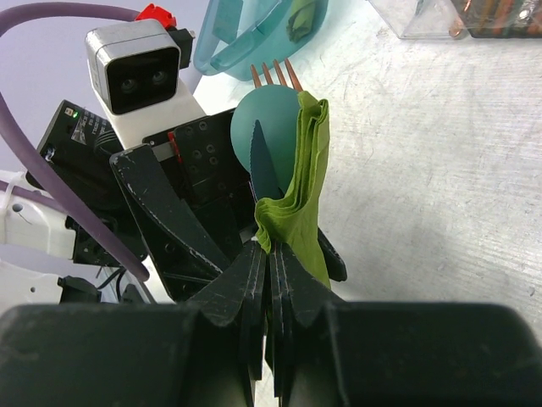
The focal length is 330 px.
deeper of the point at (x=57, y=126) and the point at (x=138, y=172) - The point at (x=57, y=126).
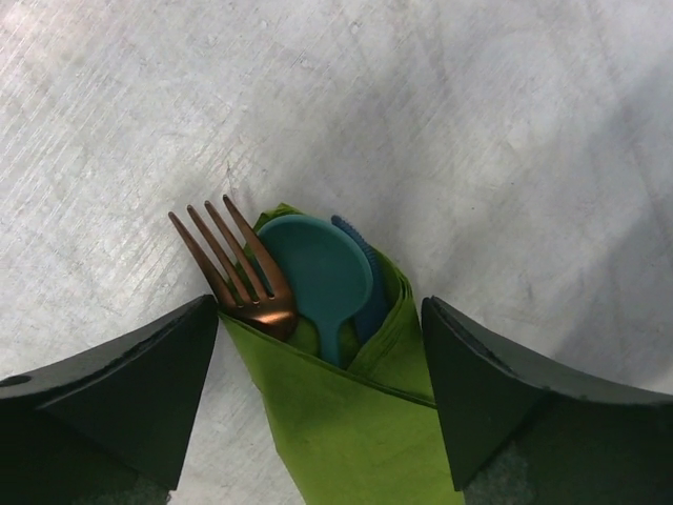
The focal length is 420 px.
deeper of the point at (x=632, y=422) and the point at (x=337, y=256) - The point at (x=337, y=256).
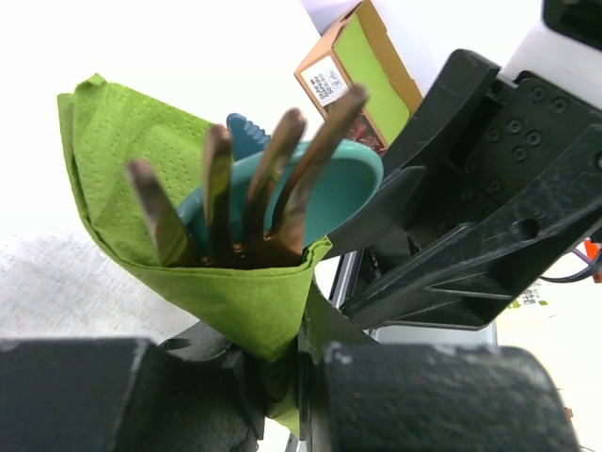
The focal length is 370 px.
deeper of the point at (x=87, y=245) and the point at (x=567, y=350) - The point at (x=567, y=350).
